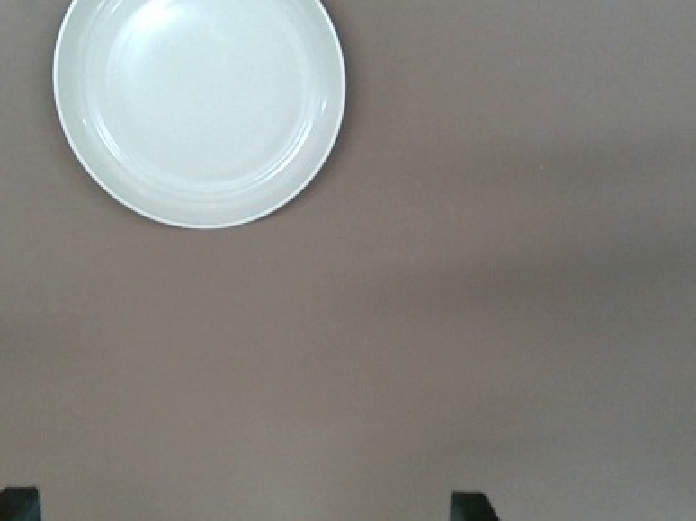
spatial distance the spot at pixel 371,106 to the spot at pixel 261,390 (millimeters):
247
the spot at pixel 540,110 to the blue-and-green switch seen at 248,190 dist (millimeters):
not in the image
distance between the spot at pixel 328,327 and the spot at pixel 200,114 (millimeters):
196
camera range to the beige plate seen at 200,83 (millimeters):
486
